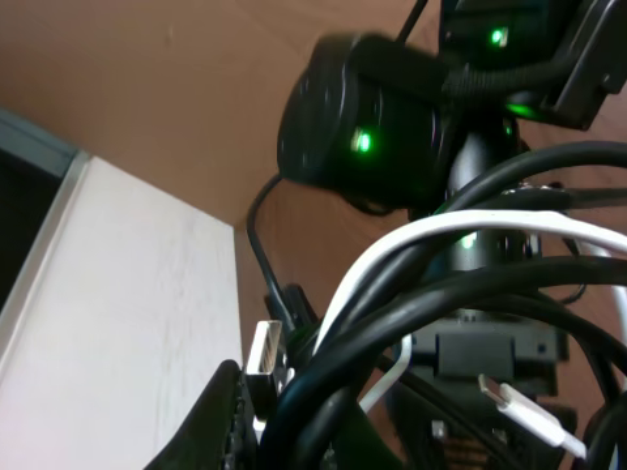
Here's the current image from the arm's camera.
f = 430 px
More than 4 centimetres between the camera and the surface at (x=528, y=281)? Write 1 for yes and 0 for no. 1
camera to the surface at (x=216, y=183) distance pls approximately 94 centimetres
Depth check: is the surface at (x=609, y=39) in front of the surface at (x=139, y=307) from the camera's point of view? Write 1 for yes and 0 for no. 1
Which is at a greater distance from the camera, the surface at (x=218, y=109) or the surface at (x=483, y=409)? the surface at (x=218, y=109)
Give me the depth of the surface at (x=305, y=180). approximately 16 centimetres
